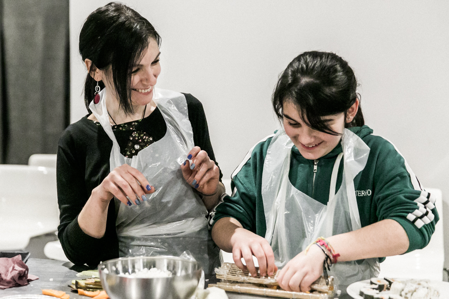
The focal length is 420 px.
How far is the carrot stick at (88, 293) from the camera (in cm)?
98.3
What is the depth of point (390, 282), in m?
0.982
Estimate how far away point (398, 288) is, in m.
0.936
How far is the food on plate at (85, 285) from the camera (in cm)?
101.0
